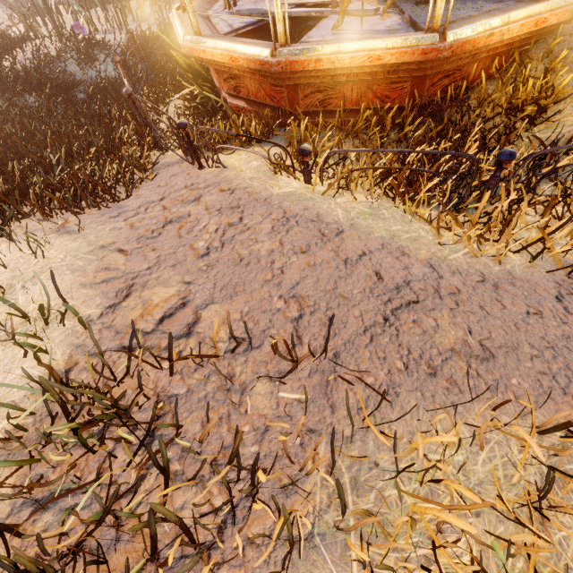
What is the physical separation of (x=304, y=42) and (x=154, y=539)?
553cm

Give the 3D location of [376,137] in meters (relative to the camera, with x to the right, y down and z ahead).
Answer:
(1.42, -2.35, 4.52)

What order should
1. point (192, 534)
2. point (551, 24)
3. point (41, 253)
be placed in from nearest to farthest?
1. point (192, 534)
2. point (41, 253)
3. point (551, 24)

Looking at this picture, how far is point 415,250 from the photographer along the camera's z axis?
2.63 meters

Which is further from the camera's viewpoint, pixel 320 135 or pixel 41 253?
pixel 320 135

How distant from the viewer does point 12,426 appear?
5.73 feet

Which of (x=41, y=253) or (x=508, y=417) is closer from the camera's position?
(x=508, y=417)

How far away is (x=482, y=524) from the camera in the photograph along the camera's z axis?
136 cm

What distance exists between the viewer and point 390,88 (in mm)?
4176

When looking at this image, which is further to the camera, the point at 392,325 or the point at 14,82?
the point at 14,82

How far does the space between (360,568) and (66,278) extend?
303 cm

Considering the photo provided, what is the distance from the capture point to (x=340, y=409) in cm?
170

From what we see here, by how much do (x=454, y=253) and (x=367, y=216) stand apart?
93 centimetres

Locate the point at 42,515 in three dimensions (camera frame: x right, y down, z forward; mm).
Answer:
(-1235, 1158, 1450)

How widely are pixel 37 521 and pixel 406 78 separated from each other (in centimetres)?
569

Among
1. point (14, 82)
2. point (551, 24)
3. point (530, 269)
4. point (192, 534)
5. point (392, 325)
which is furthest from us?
point (14, 82)

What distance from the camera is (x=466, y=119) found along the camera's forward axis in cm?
427

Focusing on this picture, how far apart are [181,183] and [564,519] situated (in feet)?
15.9

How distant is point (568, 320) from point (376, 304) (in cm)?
136

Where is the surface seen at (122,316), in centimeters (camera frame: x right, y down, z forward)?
(-132, 24, 230)

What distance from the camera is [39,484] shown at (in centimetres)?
138

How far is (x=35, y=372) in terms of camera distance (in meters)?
1.98

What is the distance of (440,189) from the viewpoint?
10.1 ft
